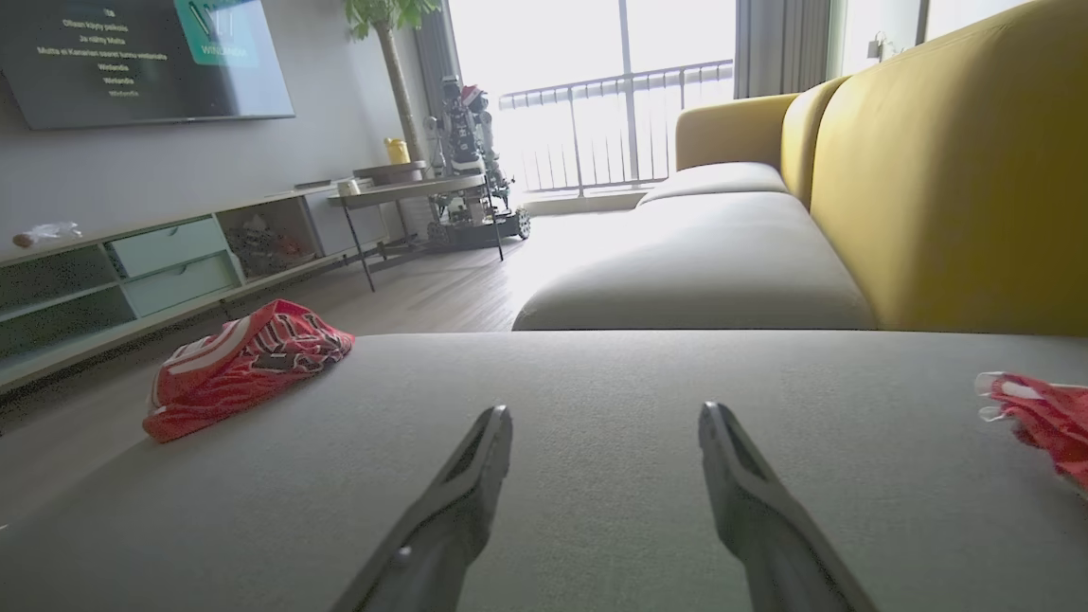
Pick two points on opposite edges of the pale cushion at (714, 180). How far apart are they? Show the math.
True size ≈ 46.5 cm
Endpoints: (657, 186), (779, 175)
Size in pixels = √((779 - 657)² + (186 - 175)²) = 122 px
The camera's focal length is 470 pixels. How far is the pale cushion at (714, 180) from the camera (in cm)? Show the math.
Distance from the camera = focal length × true size / size in pixels = 470 × 46.5 / 122 = 179.1 cm
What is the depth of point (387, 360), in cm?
52.8
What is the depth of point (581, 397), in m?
0.390
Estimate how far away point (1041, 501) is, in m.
0.244
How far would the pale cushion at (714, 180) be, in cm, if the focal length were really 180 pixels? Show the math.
Distance from the camera = focal length × true size / size in pixels = 180 × 46.5 / 122 = 68.6 cm
